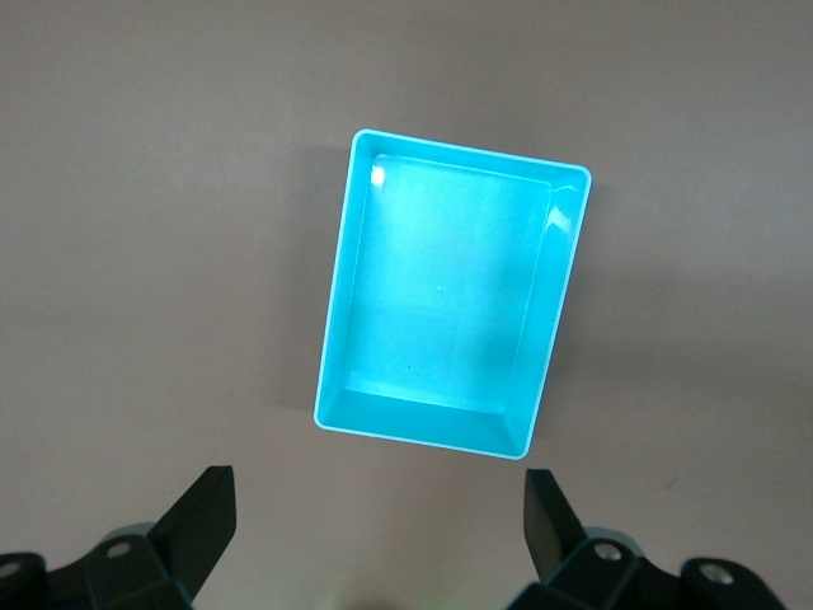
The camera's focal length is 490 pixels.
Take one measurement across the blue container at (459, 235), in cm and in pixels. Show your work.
Real size ≈ 24.6 cm
Edge pixels: (334, 277), (560, 316)
Size in pixels = √((560 − 334)² + (316 − 277)²) = 229 px
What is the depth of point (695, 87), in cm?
56.9
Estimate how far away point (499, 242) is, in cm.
60.5
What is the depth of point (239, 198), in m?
0.60
